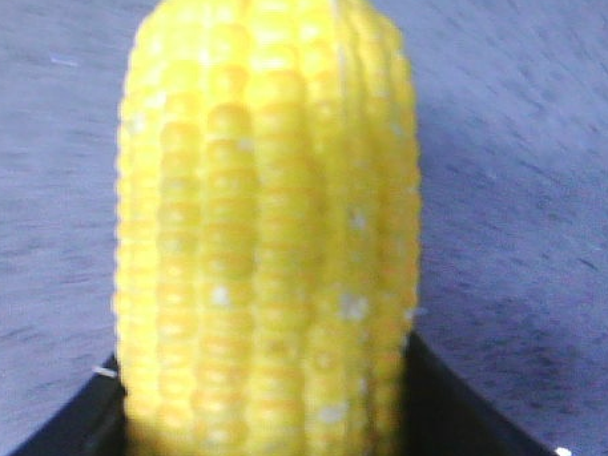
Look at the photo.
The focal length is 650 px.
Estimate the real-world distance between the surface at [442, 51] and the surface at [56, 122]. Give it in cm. 14.1cm.
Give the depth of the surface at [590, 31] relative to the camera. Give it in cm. 25.1cm.
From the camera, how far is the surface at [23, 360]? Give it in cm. 20.7cm.
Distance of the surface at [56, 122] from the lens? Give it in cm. 22.2cm.
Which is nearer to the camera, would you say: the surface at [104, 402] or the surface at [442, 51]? The surface at [104, 402].
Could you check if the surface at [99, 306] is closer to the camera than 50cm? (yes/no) Yes.
